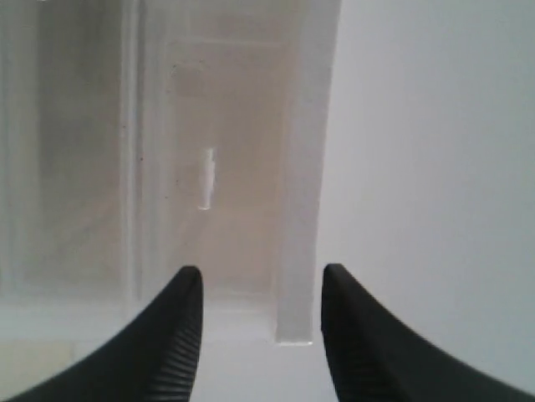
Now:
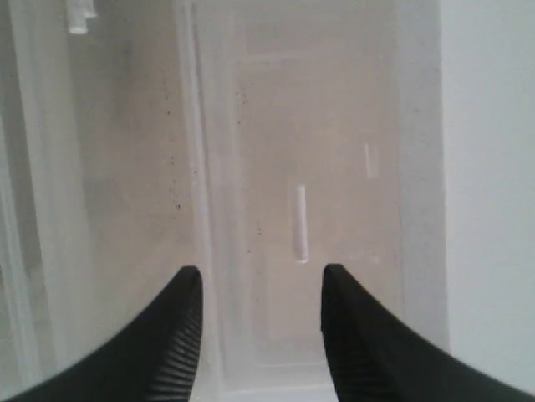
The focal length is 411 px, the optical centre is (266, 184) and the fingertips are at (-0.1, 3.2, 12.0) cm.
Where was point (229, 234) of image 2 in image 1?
[150, 181]
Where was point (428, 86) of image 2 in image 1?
[320, 81]
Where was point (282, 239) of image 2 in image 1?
[193, 190]
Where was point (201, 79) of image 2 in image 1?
[142, 50]
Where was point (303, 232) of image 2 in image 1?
[208, 185]
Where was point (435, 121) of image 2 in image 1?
[322, 111]
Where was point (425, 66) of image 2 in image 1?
[320, 64]
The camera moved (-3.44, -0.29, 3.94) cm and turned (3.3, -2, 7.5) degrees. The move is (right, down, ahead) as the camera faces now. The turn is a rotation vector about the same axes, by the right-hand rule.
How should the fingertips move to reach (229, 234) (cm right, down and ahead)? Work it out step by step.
In image 1: (150, 181)
Lens distortion: small
With the camera's turn undone = (150, 181) rotated by (-3.3, 2, -7.5) degrees = (167, 219)
Parallax in x = 167 − 229 = -62 px
Pixels from centre = 167 − 266 = -99 px
Depth = (focal length × move right − pixels from centre × move ahead) / parallax = (411 × (-3.44) − (-99) × 3.94) / (-62) = (-1413.84 − (-390.06)) / (-62) = -1023.78 / (-62) = 16.5 cm
Right of the camera = (x − centre x) × depth / focal length = (229 − 266) × 16.5 / 411 = -1.5 cm
Down from the camera = (y − centre y) × depth / focal length = (234 − 184) × 16.5 / 411 = 2.0 cm
Offset = (right, down, depth) − fingertips = (-1.5, 2.0, 16.5) − (-0.1, 3.2, 12.0) = (-1.4, -1.2, 4.5) cm
Is that point where the fingertips would close? no
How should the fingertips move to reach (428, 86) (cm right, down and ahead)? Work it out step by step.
In image 1: (320, 81)
Lens distortion: small
With the camera's turn undone = (320, 81) rotated by (-3.3, 2, -7.5) degrees = (322, 98)
Parallax in x = 322 − 428 = -106 px
Pixels from centre = 322 − 266 = 56 px
Depth = (focal length × move right − pixels from centre × move ahead) / parallax = (411 × (-3.44) − 56 × 3.94) / (-106) = (-1413.84 − 220.64) / (-106) = -1634.48 / (-106) = 15.4 cm
Right of the camera = (x − centre x) × depth / focal length = (428 − 266) × 15.4 / 411 = 6.1 cm
Down from the camera = (y − centre y) × depth / focal length = (86 − 184) × 15.4 / 411 = -3.7 cm
Offset = (right, down, depth) − fingertips = (6.1, -3.7, 15.4) − (-0.1, 3.2, 12.0) = (6.2, -6.9, 3.4) cm
Is that point where the fingertips would close? no
